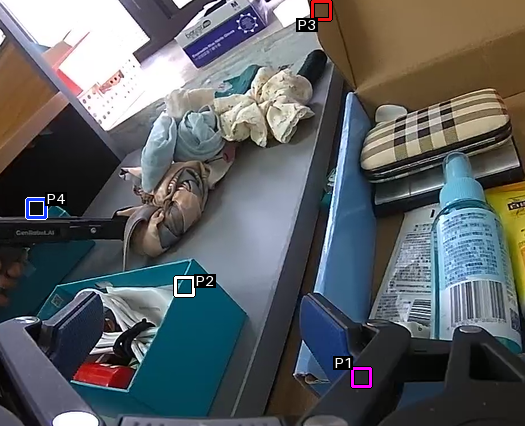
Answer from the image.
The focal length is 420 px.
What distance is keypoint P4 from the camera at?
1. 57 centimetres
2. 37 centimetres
1
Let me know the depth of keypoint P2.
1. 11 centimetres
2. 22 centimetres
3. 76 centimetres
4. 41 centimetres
2
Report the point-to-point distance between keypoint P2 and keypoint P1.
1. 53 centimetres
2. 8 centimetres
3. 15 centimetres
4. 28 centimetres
3
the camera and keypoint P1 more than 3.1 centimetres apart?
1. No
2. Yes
2
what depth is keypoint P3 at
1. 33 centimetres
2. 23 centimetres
1
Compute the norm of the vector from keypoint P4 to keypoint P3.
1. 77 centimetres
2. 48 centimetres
2
